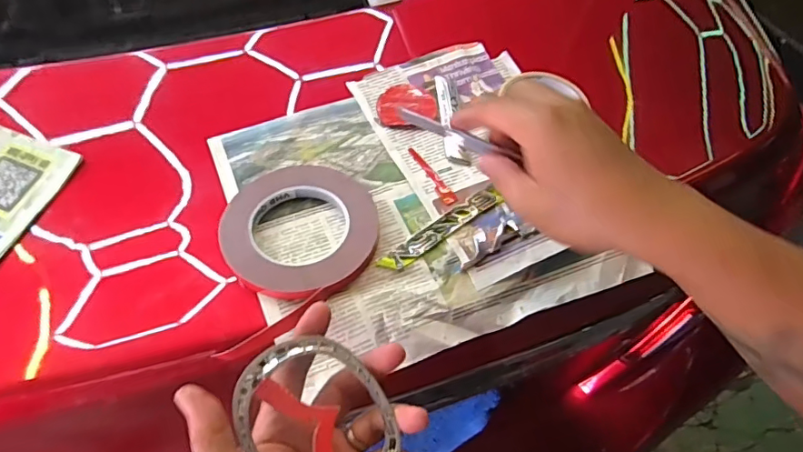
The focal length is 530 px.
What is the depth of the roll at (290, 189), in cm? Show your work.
Opposite edges: (217, 232), (379, 232)
Real span ≈ 13.0 cm
Span in pixels = 379 − 217 = 162 px
Depth = focal length × real span / span in pixels = 530 × 13.0 / 162 = 42.5 cm
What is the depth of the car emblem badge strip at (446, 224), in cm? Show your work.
Opposite edges: (385, 267), (495, 193)
Real span ≈ 11.0 cm
Span in pixels = √((495 − 385)² + (267 − 193)²) = 133 px
Depth = focal length × real span / span in pixels = 530 × 11.0 / 133 = 43.8 cm
